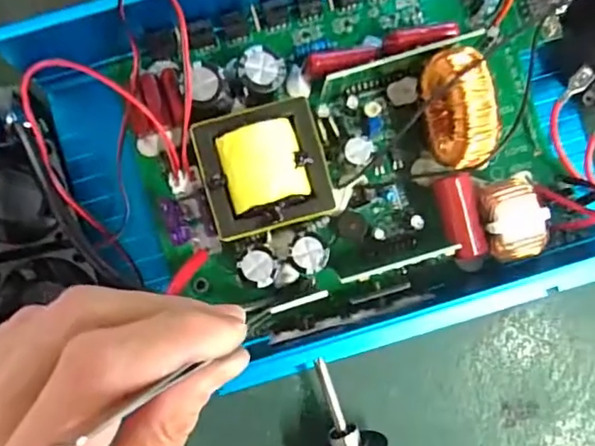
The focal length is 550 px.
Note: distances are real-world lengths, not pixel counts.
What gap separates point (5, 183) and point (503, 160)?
0.19m

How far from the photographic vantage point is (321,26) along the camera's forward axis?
0.753ft

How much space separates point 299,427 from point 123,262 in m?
0.10

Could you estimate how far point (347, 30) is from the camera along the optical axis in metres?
0.23

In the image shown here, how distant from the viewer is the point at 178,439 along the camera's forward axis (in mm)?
163

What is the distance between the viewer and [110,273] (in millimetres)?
221

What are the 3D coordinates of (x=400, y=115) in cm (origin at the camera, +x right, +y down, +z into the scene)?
(4.3, -4.5, 23.0)

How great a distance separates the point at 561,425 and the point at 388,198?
5.10 inches

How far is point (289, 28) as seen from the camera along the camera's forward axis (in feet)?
0.75

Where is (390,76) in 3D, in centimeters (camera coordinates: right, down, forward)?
(3.8, -6.0, 22.6)

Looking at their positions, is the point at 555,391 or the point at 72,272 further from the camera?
the point at 555,391

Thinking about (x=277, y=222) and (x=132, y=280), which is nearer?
(x=277, y=222)

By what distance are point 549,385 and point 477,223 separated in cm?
9.4

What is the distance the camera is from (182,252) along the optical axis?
0.23 meters

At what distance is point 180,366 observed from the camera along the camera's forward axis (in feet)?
0.46

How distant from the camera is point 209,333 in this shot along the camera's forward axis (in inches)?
5.91

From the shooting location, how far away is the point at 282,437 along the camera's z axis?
0.24 meters

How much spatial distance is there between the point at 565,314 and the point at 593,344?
18mm

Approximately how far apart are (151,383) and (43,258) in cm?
9.3

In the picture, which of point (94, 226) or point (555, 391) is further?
point (555, 391)

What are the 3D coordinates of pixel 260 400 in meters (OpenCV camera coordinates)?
(-0.016, 0.078, 0.240)
